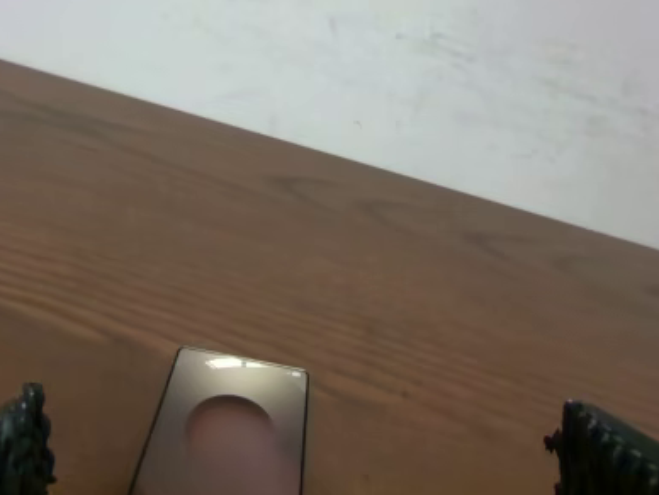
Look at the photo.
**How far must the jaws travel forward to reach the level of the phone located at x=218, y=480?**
About 11.2 cm.

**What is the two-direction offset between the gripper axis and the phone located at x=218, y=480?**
4.7 cm to the left / 14.5 cm down.

